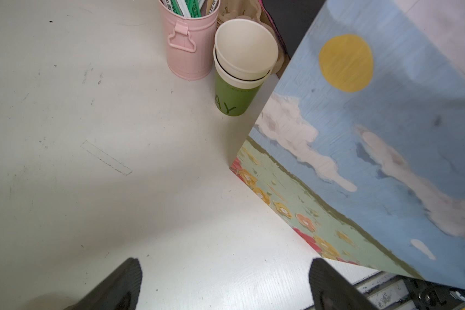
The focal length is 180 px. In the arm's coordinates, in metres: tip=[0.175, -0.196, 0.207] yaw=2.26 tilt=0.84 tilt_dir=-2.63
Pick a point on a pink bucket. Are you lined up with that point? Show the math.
Pink bucket: pixel (189, 33)
Spot straight below the gripper: (198, 250)
Error right in the image: about -0.035 m
Error up in the image: about 0.285 m
Image right, in the arm's axes = (cos(yaw), sin(yaw)) = (cos(2.26), sin(2.26)) = (-0.636, 0.772)
Image up, in the arm's axes = (-sin(yaw), cos(yaw)) = (-0.772, -0.636)
Move = error right * image right + error up * image up = -0.035 * (-0.636, 0.772) + 0.285 * (-0.772, -0.636) = (-0.198, -0.208) m
Target = tip + move = (0.175, -0.196) + (-0.198, -0.208) = (-0.023, -0.404) m
Distance to move = sqrt((-0.198)^2 + (-0.208)^2) = 0.287 m
Lined up (within 0.02 m)? 0.287 >= 0.02, so no
